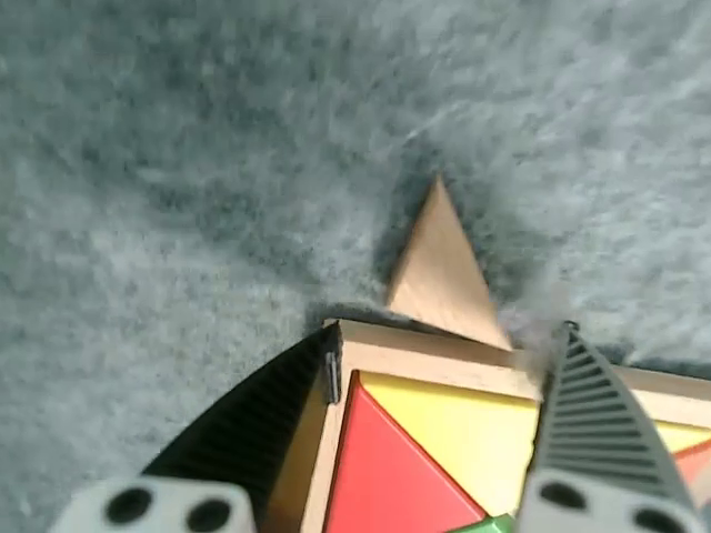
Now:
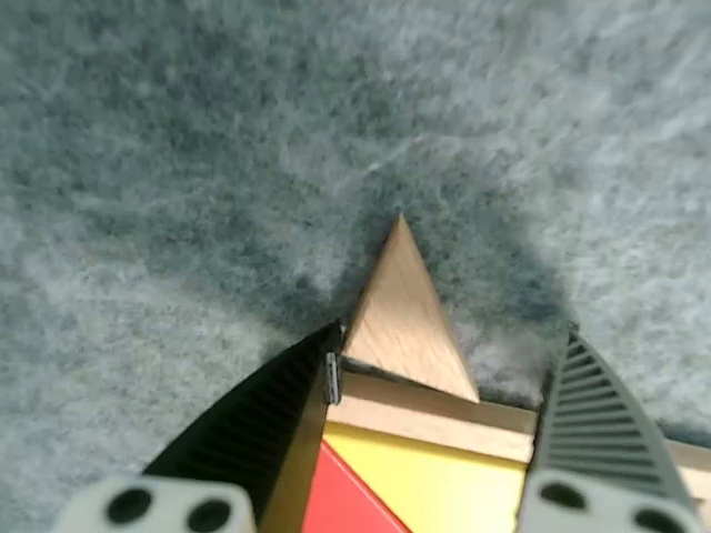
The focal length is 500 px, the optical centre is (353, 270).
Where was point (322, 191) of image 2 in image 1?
[366, 158]
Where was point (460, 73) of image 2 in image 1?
[491, 45]
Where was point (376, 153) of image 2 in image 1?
[414, 122]
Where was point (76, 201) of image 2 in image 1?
[140, 176]
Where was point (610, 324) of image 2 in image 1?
[634, 276]
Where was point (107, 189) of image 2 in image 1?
[169, 164]
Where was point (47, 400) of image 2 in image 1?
[110, 364]
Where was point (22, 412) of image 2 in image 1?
[87, 376]
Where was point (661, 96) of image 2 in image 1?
[675, 58]
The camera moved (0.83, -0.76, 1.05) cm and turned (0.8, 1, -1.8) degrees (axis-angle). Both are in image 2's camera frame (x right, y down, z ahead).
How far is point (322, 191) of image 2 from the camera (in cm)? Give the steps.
Match in image 1: (366, 158)
Lens distortion: small
With the camera's turn undone = (366, 158) rotated by (-0.8, -1, 1.8) degrees = (361, 166)
Shift in x = 361 − 322 = 39 px
Pixels from centre = 361 − 353 = 8 px
Depth = (focal length × move right − pixels from centre × move ahead) / shift = (500 × 0.83 − 8 × 1.05) / 39 = (415 − 8.4) / 39 = 406.6 / 39 = 10.4 cm
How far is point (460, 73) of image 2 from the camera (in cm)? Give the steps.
Match in image 1: (491, 45)
Lens distortion: small
With the camera's turn undone = (491, 45) rotated by (-0.8, -1, 1.8) degrees = (488, 59)
Shift in x = 488 − 460 = 28 px
Pixels from centre = 488 − 353 = 135 px
Depth = (focal length × move right − pixels from centre × move ahead) / shift = (500 × 0.83 − 135 × 1.05) / 28 = (415 − 141.75) / 28 = 273.25 / 28 = 9.8 cm
